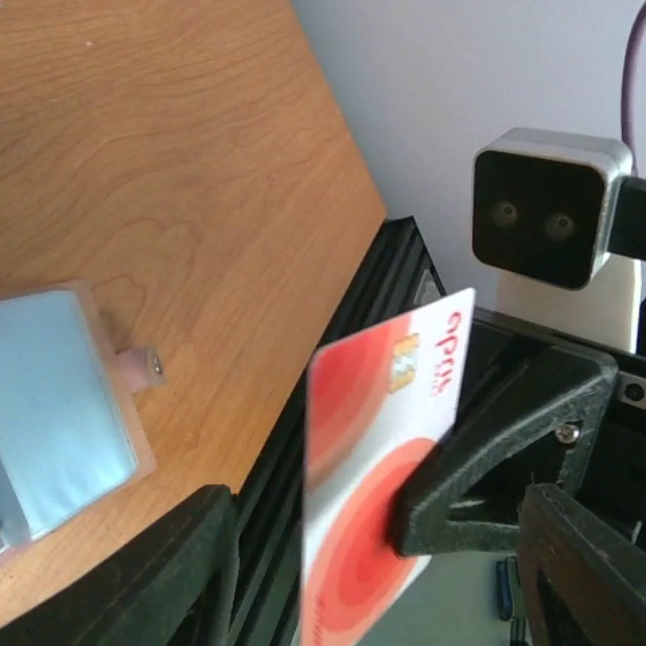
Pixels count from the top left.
- In the camera on the hand, the card is how much up or down from the gripper center line? Round it. Reply in plain English.
- Estimate: 0.02 m up.
- Could you estimate how far the card is from the camera? Round it. Reply in plain English.
- That's 0.10 m.
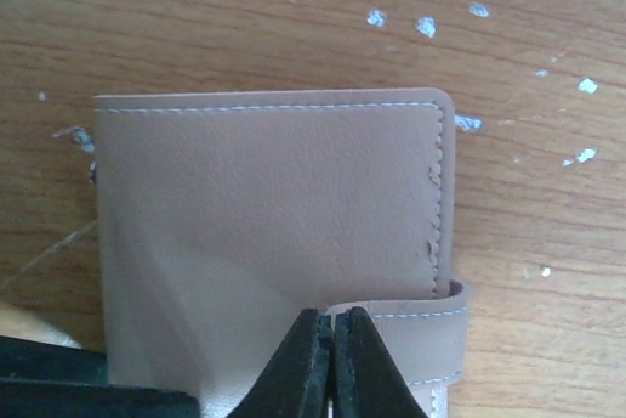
- In the camera on the hand, the leather cover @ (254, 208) is how much up or down from the gripper center line? Round it. Reply in plain English.
- Estimate: 0.02 m up.
- Could you estimate how far the leather cover is from the camera? Round it. Reply in plain English.
- That's 0.10 m.
